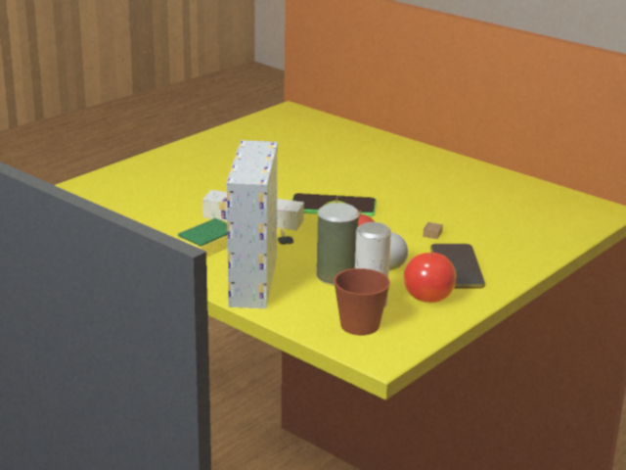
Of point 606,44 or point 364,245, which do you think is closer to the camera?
point 364,245

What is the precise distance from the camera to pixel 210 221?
6.753 ft

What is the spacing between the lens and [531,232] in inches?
83.38

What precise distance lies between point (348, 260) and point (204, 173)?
533 mm

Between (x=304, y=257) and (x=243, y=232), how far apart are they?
243mm

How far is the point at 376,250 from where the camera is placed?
1.796 metres

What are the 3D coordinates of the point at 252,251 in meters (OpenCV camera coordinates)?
(-0.092, 0.025, 1.804)

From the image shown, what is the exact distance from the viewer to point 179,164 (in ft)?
7.787

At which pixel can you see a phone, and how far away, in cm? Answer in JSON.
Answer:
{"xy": [463, 264], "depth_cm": 198.0}

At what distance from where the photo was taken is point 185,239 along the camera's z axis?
200.3 cm

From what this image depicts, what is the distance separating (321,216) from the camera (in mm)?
1879

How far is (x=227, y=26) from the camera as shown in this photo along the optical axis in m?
5.803

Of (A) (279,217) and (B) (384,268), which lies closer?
(B) (384,268)

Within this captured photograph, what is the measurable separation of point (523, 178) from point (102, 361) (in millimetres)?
1162

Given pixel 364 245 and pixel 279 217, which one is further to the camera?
pixel 279 217

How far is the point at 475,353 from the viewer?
2.598 m

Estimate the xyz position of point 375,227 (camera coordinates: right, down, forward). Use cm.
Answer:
(9.5, -1.1, 181.1)

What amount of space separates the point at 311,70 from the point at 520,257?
0.825 m

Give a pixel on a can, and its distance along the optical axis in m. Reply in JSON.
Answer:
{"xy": [335, 240], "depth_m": 1.880}
